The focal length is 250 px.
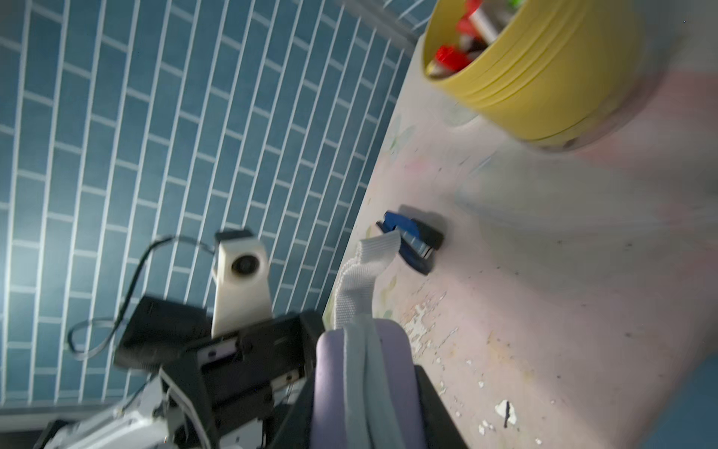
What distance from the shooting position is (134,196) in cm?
51.2

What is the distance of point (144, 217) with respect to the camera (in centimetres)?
52.9

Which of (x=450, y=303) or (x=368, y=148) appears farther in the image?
(x=368, y=148)

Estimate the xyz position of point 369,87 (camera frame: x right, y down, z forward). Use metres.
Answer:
(0.019, -0.333, 0.622)

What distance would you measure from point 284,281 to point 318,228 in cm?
16.7

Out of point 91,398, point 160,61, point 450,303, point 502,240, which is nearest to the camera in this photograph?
point 502,240

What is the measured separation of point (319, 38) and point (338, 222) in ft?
1.309

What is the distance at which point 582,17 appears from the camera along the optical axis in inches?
6.04

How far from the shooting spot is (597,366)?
199 mm

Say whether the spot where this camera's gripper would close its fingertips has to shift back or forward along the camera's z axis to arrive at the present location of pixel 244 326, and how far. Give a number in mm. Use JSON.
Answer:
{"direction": "forward", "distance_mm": 118}

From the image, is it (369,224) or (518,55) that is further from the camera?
(369,224)

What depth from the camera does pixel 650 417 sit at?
17.0 centimetres

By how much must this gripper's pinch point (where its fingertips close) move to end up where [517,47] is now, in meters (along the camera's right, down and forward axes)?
(0.097, -0.159, 0.063)

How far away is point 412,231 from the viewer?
0.391m

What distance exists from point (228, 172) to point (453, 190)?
1.572ft

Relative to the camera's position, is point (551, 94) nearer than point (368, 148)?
Yes

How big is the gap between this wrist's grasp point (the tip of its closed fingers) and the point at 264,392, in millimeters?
143

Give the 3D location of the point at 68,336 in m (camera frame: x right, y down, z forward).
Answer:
(-0.629, 0.206, 0.540)

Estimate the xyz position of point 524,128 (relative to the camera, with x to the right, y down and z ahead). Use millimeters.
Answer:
(144, -86, 223)

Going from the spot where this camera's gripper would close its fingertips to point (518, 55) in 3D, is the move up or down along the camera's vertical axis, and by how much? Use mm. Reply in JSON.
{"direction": "up", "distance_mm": 157}

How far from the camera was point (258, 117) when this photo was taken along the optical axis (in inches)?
21.75

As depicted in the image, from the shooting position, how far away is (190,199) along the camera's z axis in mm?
551

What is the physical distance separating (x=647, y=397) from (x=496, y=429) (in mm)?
127

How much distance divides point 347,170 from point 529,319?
51.7 centimetres

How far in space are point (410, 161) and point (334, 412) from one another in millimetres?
469

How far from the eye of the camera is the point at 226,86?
514mm

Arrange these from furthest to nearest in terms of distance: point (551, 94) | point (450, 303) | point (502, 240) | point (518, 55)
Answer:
point (450, 303) > point (502, 240) > point (551, 94) > point (518, 55)
